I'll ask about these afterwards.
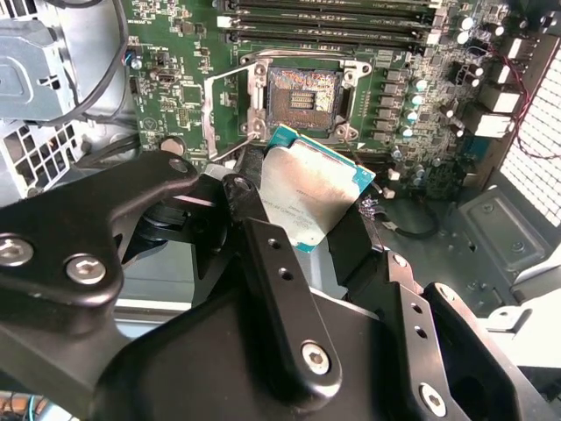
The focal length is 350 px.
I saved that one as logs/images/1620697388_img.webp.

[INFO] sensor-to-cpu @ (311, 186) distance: 13.1 centimetres.
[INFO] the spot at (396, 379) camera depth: 7.0 centimetres.
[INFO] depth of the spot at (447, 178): 32.8 centimetres.
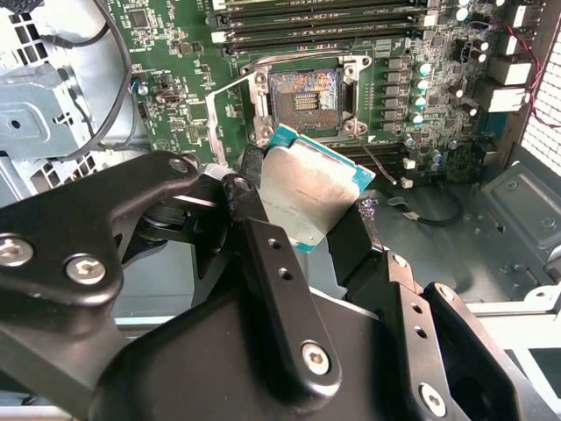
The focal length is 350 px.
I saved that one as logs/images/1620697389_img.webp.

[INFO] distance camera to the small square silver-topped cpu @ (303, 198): 14.5 centimetres.
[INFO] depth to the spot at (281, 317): 6.8 centimetres.
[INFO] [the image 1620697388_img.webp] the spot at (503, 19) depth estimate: 24.8 centimetres.
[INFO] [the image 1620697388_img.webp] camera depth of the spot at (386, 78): 27.4 centimetres.
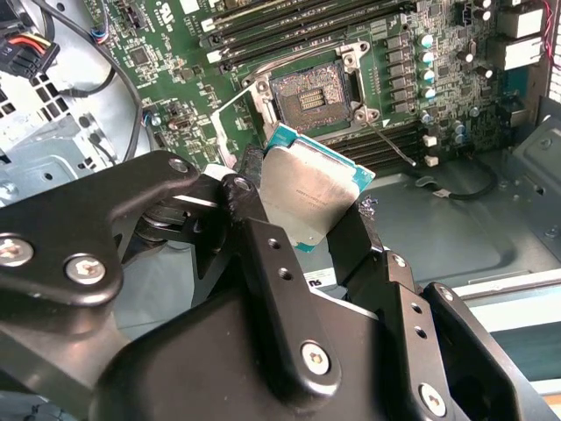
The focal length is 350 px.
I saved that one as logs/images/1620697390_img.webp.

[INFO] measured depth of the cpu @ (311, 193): 14.4 centimetres.
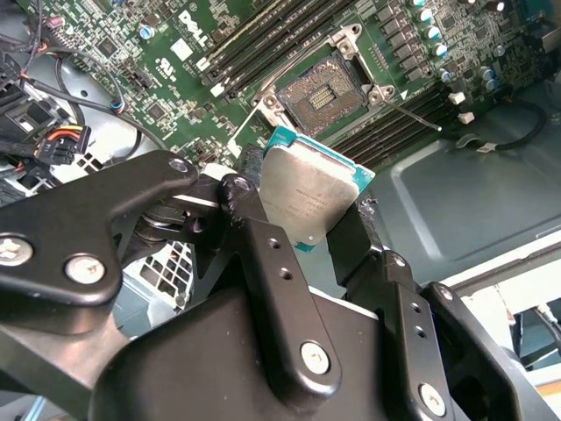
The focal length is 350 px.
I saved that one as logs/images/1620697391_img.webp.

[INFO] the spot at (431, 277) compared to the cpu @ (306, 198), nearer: The cpu @ (306, 198).
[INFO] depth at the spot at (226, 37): 26.1 centimetres.
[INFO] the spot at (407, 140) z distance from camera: 30.5 centimetres.
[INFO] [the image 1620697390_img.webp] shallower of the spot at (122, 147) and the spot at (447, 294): The spot at (447, 294).
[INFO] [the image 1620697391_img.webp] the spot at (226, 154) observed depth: 31.9 centimetres.
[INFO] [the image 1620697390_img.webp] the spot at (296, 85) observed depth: 27.8 centimetres.
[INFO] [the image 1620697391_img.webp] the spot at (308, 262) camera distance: 29.6 centimetres.
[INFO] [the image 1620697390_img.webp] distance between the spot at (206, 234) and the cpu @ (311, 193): 5.1 centimetres.
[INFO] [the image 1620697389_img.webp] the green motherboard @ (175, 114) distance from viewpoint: 29.9 centimetres.
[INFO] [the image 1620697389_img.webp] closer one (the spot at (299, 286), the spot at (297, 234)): The spot at (299, 286).
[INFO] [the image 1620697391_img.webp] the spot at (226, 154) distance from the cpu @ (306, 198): 19.0 centimetres.
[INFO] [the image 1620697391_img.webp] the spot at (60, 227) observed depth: 6.7 centimetres.
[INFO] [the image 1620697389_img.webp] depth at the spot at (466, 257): 25.8 centimetres.
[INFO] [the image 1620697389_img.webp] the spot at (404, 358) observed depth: 7.5 centimetres.
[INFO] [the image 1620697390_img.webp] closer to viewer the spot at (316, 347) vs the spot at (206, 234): The spot at (316, 347).
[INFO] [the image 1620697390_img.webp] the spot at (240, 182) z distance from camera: 11.4 centimetres.
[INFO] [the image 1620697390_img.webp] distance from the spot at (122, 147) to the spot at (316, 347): 31.9 centimetres.
